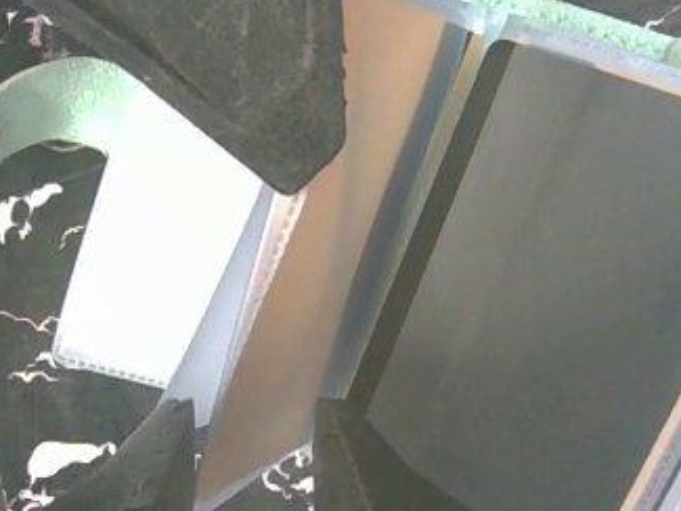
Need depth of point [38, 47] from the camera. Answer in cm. Point [38, 47] sits about 21.8 cm away.
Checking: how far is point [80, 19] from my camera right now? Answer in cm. Roughly 11.4 cm.
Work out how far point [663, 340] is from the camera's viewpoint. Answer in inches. It's about 5.7 in away.
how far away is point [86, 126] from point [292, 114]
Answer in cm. I get 10.1 cm.
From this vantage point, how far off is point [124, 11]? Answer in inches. Roughly 4.6 in.
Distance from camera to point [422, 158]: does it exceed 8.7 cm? yes
